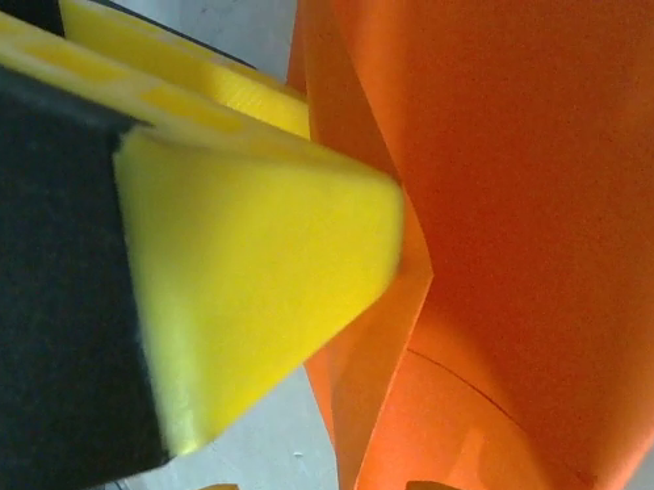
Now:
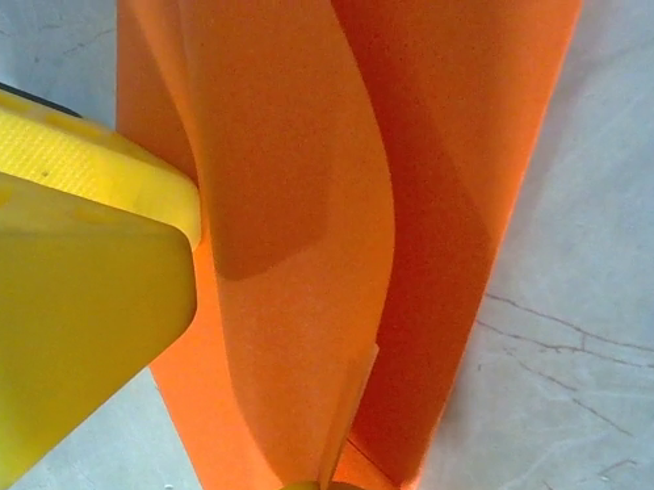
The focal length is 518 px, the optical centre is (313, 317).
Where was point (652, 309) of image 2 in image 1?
out of view
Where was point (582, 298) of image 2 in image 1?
out of view
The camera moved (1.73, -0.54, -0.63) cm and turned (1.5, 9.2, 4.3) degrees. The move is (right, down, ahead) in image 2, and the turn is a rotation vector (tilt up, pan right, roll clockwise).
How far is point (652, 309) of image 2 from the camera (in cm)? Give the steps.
In image 1: out of view, so can't triangulate
Estimated depth ~ 6.1 cm
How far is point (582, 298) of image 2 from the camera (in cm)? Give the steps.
In image 1: out of view, so can't triangulate
Estimated depth ~ 6.6 cm
